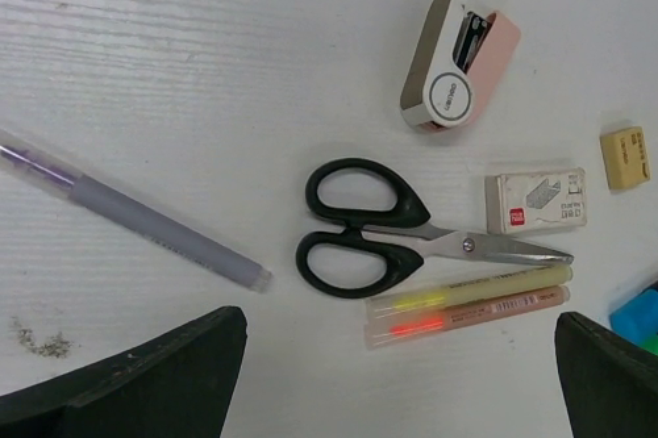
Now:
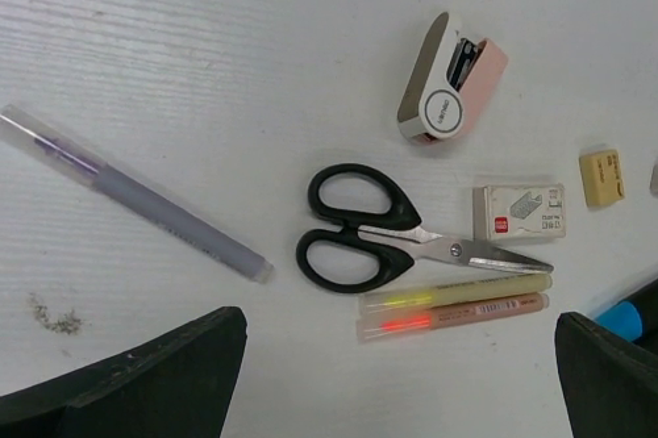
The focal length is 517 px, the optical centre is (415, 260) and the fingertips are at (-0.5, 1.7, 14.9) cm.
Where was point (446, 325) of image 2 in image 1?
[460, 325]
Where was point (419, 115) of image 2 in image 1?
[423, 102]
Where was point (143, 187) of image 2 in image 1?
[124, 197]
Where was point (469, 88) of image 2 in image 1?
[478, 68]
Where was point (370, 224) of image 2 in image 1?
[375, 222]
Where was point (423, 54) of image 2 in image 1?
[426, 33]
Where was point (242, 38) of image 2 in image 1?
[225, 25]
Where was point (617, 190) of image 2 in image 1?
[642, 170]
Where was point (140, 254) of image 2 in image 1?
[127, 268]
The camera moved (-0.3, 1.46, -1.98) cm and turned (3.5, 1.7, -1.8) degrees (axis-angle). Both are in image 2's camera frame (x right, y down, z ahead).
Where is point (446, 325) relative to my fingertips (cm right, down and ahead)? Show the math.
Same point in image 1: (460, 325)
Lens distortion: small
Without the rotation = (460, 325) rotated by (-3.5, -1.7, 1.8) degrees = (442, 358)
Disparity in y = 358 - 325 = 33 px
Pixels from centre = 358 - 260 = 98 px
Depth = (focal length * move down - pixels from centre * move ahead) / disparity = (517 * 1.46 - 98 * (-1.98)) / 33 = (754.82 - (-194.04)) / 33 = 948.86 / 33 = 28.8 cm
Right of the camera = (x - centre x) * depth / focal length = (446 - 415) * 28.8 / 517 = 1.7 cm
Down from the camera = (y - centre y) * depth / focal length = (325 - 260) * 28.8 / 517 = 3.6 cm
From the fingertips = (right, down, depth) - fingertips = (1.7, 3.6, 28.8) - (-0.5, 1.7, 14.9) = (2.2, 1.9, 13.9) cm
Between the fingers? no
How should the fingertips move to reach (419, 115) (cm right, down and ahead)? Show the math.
Same point in image 1: (423, 102)
Lens distortion: small
Without the rotation = (423, 102) rotated by (-3.5, -1.7, 1.8) degrees = (412, 136)
Disparity in y = 136 - 115 = 21 px
Pixels from centre = 136 - 260 = -124 px
Depth = (focal length * move down - pixels from centre * move ahead) / disparity = (517 * 1.46 - (-124) * (-1.98)) / 21 = (754.82 - 245.52) / 21 = 509.3 / 21 = 24.3 cm
Right of the camera = (x - centre x) * depth / focal length = (419 - 415) * 24.3 / 517 = 0.2 cm
Down from the camera = (y - centre y) * depth / focal length = (115 - 260) * 24.3 / 517 = -6.8 cm
From the fingertips = (right, down, depth) - fingertips = (0.2, -6.8, 24.3) - (-0.5, 1.7, 14.9) = (0.7, -8.5, 9.4) cm
Between the fingers? no
